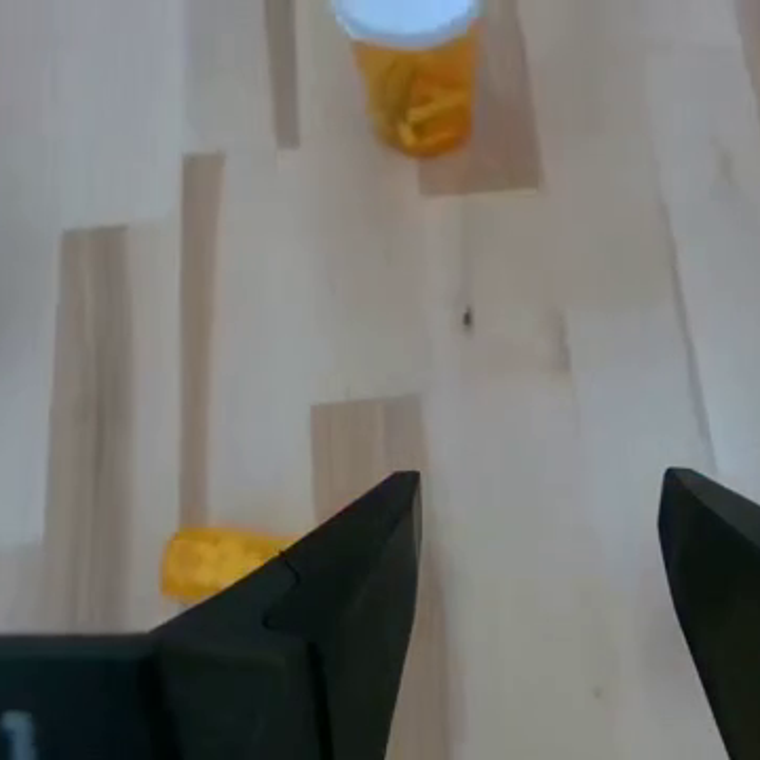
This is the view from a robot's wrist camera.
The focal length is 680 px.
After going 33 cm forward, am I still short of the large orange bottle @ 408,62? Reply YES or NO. NO
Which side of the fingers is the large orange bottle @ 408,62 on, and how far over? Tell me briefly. Probably 3.3 cm left.
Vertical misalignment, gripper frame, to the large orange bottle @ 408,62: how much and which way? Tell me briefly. Should be 7.5 cm up.
